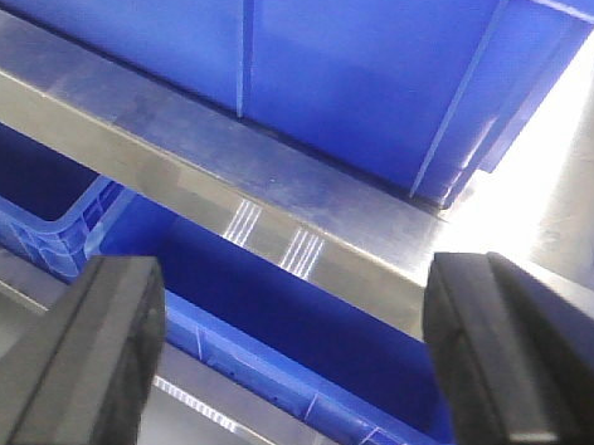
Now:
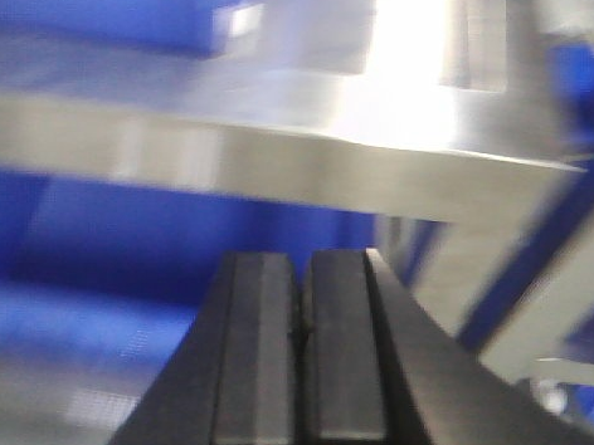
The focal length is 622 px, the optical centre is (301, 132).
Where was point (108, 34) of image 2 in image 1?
[365, 170]
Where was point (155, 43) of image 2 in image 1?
[404, 191]
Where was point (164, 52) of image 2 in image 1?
[410, 203]
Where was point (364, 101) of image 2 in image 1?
hidden
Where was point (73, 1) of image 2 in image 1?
[349, 139]
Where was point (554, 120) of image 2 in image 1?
out of view
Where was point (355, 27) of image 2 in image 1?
out of view
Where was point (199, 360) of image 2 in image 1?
on the gripper
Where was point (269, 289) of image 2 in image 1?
on the gripper
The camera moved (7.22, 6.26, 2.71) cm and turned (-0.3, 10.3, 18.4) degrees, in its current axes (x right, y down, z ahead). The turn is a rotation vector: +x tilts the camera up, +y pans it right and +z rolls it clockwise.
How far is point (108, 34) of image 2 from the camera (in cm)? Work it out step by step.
Match in image 1: (365, 170)
Lens distortion: small
Without the rotation = (365, 170) rotated by (0.3, -10.3, -18.4) degrees = (263, 162)
Disparity in x = 263 - 108 = 155 px
Pixels from centre = 263 - 301 = -38 px
Depth = (focal length * move right - pixels from centre * move ahead) / disparity = (622 * 7.22 - (-38) * 2.71) / 155 = (4490.84 - (-102.98)) / 155 = 4593.82 / 155 = 29.6 cm
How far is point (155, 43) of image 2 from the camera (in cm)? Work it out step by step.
Match in image 1: (404, 191)
Lens distortion: small
Without the rotation = (404, 191) rotated by (0.3, -10.3, -18.4) degrees = (306, 170)
Disparity in x = 306 - 155 = 151 px
Pixels from centre = 306 - 301 = 5 px
Depth = (focal length * move right - pixels from centre * move ahead) / disparity = (622 * 7.22 - 5 * 2.71) / 151 = (4490.84 - 13.55) / 151 = 4477.29 / 151 = 29.7 cm
